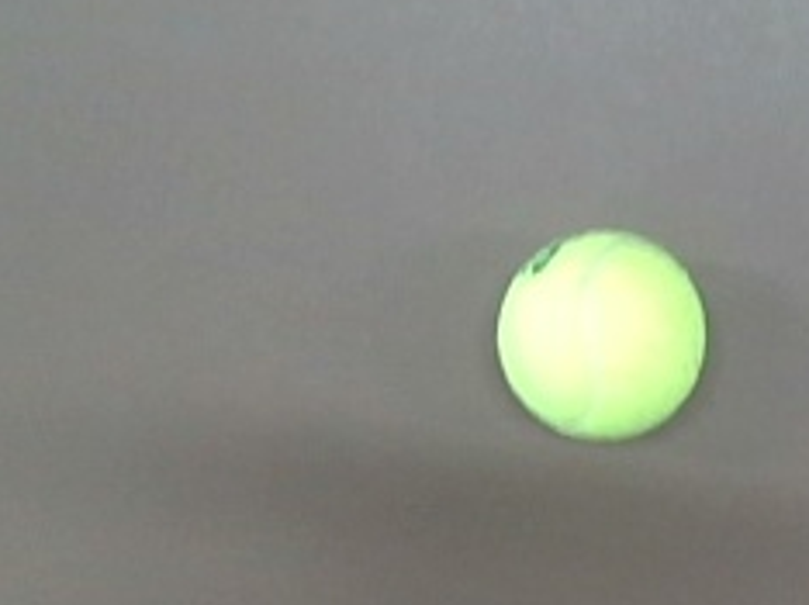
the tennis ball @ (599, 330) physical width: 6 centimetres.
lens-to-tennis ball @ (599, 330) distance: 40 centimetres.
